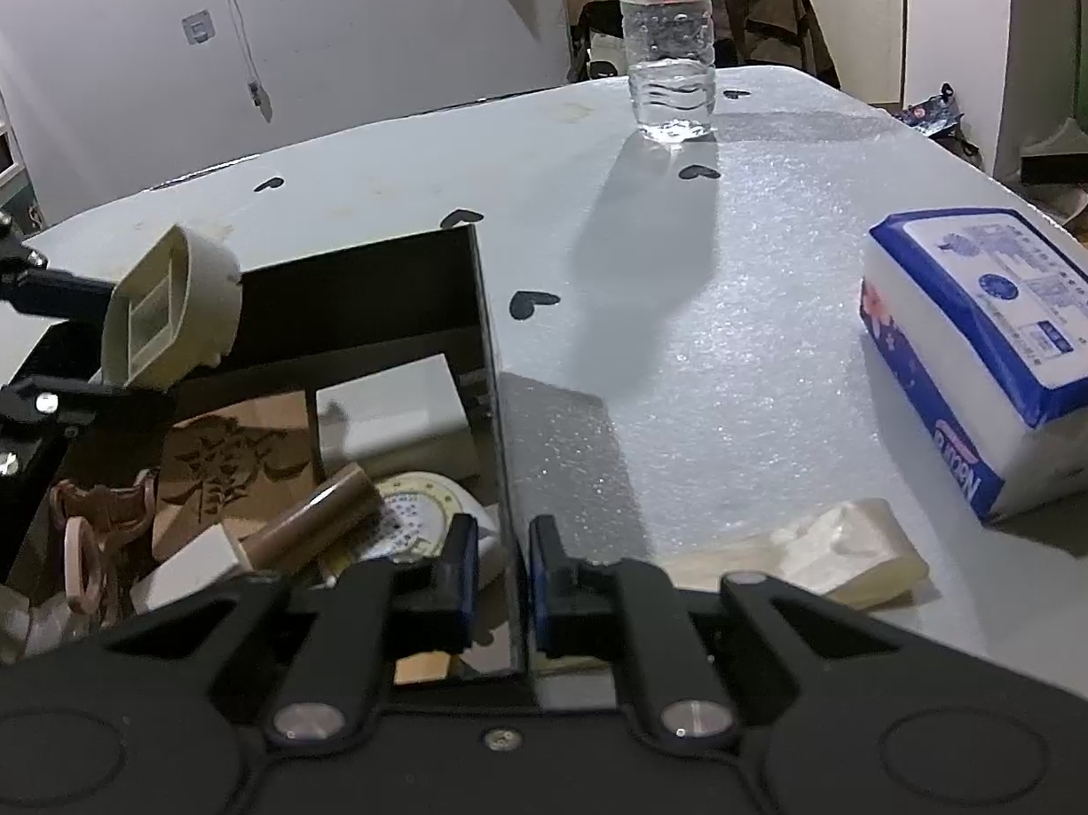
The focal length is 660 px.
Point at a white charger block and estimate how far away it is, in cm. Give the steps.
Position in the image: (398, 419)
Edge pixels: (320, 453), (463, 412)
Apparent span = √((463 - 320)² + (453 - 412)²) = 149 px
Real span ≈ 5.0 cm
Depth = focal length · real span / apparent span = 660 · 5.0 / 149 = 22.1 cm
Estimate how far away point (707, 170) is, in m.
0.413
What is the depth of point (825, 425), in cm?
22.6
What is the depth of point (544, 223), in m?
0.385
